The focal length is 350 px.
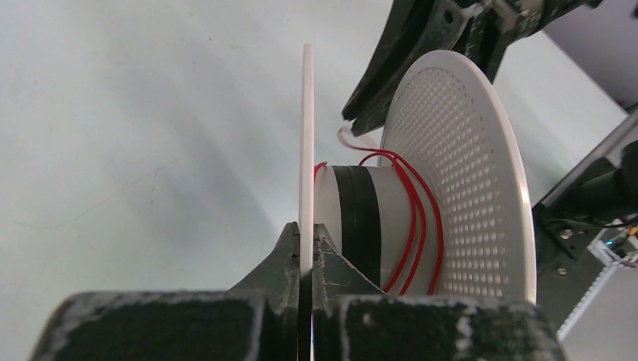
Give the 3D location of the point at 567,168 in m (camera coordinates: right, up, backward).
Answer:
(0.391, 0.018, -0.553)

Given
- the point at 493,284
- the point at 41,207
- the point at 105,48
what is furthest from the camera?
the point at 105,48

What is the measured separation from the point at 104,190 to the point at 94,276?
9.1cm

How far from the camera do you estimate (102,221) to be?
0.36 m

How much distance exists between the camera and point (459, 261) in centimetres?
13.5

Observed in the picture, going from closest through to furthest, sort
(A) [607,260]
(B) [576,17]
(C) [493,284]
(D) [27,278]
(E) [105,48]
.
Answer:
(C) [493,284] < (D) [27,278] < (E) [105,48] < (A) [607,260] < (B) [576,17]

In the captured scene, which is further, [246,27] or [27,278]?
[246,27]

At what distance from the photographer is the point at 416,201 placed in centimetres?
16.2

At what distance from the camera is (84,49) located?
1.411 feet

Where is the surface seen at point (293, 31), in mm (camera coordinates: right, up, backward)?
(-39, 225, -526)

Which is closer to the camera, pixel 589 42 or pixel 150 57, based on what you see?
pixel 150 57

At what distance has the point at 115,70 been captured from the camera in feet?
1.41

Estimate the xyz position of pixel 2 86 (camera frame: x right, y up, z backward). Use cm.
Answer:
(-36.1, 10.8, -38.8)

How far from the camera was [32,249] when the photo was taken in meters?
0.33

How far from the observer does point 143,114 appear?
41.5 cm

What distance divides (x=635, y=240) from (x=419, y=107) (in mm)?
551

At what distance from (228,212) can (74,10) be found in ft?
1.13

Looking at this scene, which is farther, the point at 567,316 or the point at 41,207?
the point at 567,316

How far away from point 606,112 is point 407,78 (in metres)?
0.64

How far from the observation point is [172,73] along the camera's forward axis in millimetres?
447

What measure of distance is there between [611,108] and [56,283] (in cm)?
87.2

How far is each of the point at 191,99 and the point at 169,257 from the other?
19.9 cm

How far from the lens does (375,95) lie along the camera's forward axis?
256mm
